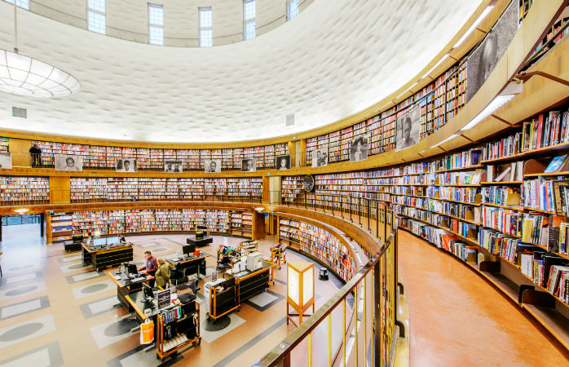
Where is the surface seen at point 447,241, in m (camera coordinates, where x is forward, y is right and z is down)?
(4.23, 2.90, 1.04)

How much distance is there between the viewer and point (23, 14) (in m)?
8.67

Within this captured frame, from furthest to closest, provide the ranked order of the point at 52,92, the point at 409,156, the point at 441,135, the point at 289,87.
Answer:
the point at 289,87
the point at 52,92
the point at 409,156
the point at 441,135

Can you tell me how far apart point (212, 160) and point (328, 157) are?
23.9ft

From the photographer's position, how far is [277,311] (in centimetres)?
605

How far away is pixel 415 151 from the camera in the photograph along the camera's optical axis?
4961mm

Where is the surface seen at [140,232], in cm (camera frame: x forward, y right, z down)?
(1391, -845, 290)

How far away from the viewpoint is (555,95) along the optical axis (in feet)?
5.99

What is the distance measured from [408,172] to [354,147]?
1745mm

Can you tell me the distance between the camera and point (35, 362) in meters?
4.18

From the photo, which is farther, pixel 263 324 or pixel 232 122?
pixel 232 122

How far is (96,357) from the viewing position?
14.2ft

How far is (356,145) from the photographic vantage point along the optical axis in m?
7.15

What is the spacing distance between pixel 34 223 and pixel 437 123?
25.5 m

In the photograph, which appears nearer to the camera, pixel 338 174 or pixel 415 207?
pixel 415 207

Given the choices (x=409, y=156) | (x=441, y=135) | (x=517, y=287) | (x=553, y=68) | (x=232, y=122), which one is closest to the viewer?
(x=553, y=68)

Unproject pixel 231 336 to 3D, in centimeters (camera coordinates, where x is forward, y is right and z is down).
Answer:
(506, -114, 326)

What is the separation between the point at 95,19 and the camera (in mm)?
10789

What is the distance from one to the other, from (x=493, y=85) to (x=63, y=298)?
984 centimetres

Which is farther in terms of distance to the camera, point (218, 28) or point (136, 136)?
point (136, 136)

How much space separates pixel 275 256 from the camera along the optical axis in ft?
29.3

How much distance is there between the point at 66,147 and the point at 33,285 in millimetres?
8312

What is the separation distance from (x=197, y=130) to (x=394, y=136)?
11692 millimetres
